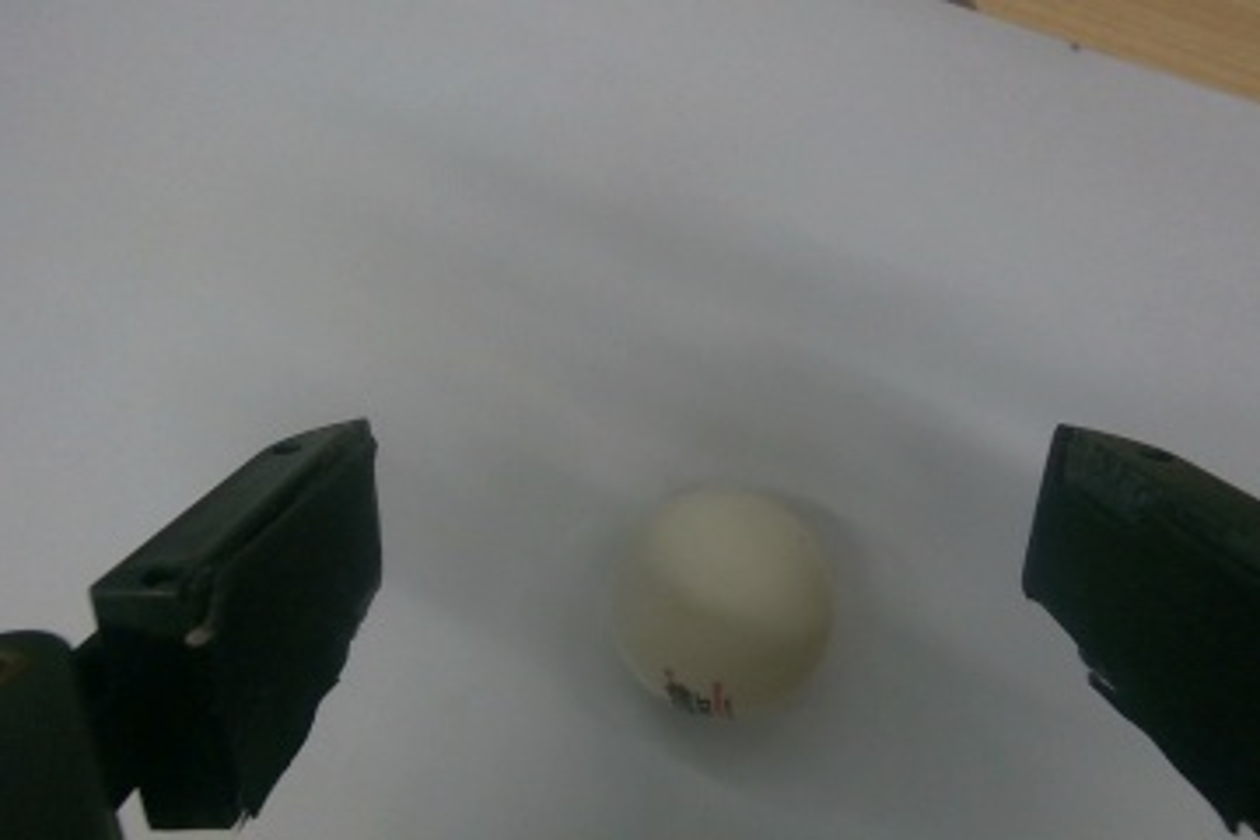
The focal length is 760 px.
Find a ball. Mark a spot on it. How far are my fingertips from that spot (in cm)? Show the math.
Where the fingertips would meet: at (685, 463), depth ≈ 11.2 cm
Ball: at (729, 600), depth ≈ 12.4 cm
Ahead = object depth − fingertip depth = 12.4 − 11.2 = 1.2 cm
Right of the fingertips ≈ 0.8 cm
Down from the fingertips ≈ 2.3 cm
Total distance = √(ahead² + right² + down²) = √(1.2² + 0.8² + 2.3²) = 2.7 cm
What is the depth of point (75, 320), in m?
0.181
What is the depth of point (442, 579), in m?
0.162
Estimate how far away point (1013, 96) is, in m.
0.202
